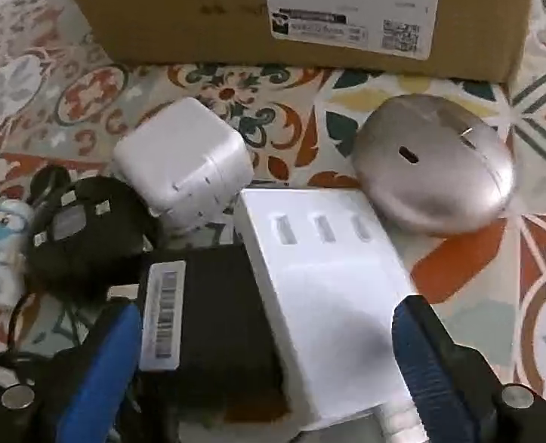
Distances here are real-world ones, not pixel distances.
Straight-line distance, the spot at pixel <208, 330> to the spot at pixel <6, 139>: 21.0 cm.
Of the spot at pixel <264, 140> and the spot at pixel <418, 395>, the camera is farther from the spot at pixel <264, 140>.
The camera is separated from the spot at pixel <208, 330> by 12.8 cm.
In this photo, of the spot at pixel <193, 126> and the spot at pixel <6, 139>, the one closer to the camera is the spot at pixel <193, 126>.
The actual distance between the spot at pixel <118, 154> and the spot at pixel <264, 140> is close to 6.5 cm.
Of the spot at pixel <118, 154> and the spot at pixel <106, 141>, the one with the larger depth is the spot at pixel <106, 141>.
